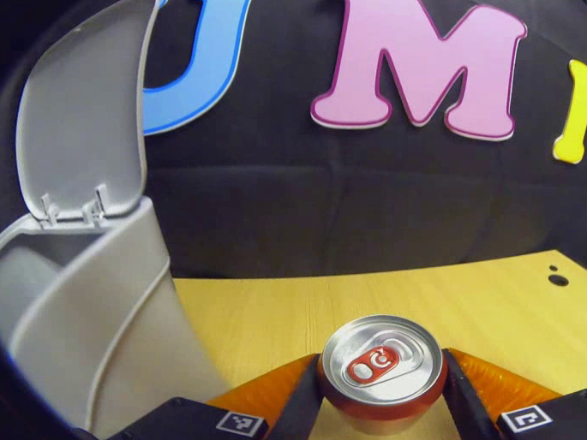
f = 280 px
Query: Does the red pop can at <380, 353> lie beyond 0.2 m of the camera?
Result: No
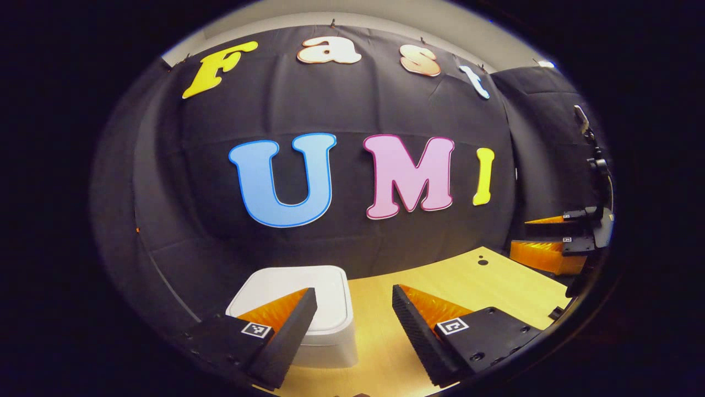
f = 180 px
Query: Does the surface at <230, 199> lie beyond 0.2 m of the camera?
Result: Yes
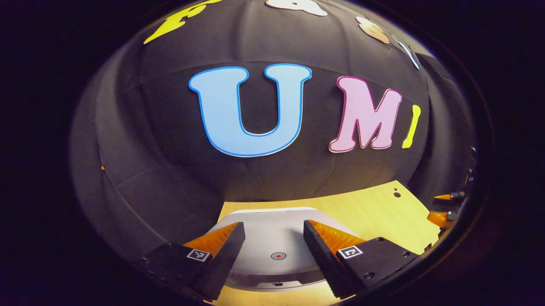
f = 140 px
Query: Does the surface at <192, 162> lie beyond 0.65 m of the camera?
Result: No
